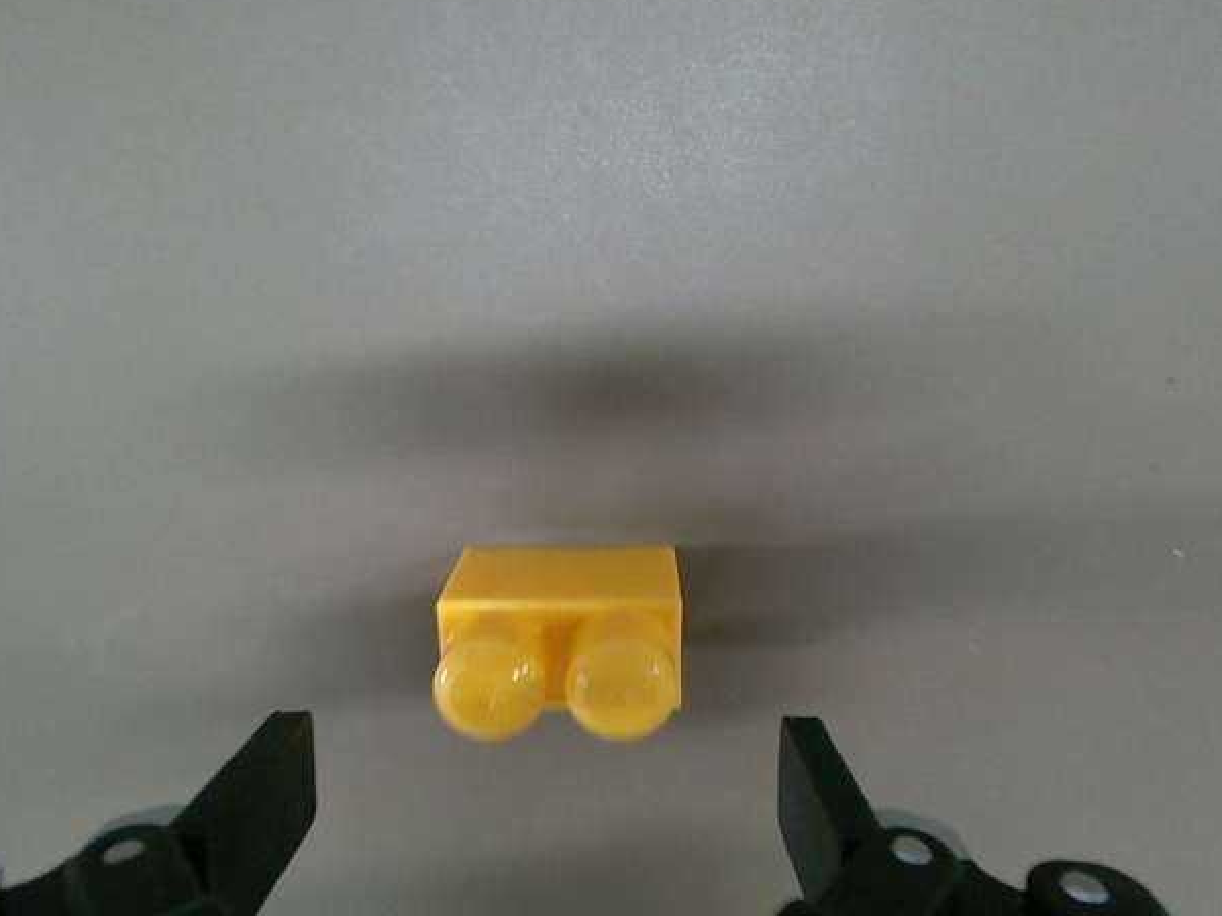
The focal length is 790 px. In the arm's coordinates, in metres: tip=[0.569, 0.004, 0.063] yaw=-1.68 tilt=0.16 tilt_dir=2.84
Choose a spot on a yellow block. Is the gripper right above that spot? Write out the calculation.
Yellow block: pixel (545, 629)
Spot straight below the gripper: (560, 667)
Offset right in the picture ≈ -0.005 m
Offset up in the picture ≈ 0.005 m
Picture right, in the arm's axes = (cos(yaw), sin(yaw)) = (cos(-1.68), sin(-1.68)) = (-0.109, -0.994)
Picture up, in the arm's axes = (-sin(yaw), cos(yaw)) = (0.994, -0.109)
Move = offset right × picture right + offset up × picture up = -0.005 × (-0.109, -0.994) + 0.005 × (0.994, -0.109) = (0.006, 0.004) m
Goal = tip + move = (0.569, 0.004) + (0.006, 0.004) = (0.575, 0.008) m
Length of the move = √(0.006² + 0.004²) = 0.007 m
Lined up (within 0.02 m)? 0.007 < 0.02, so yes
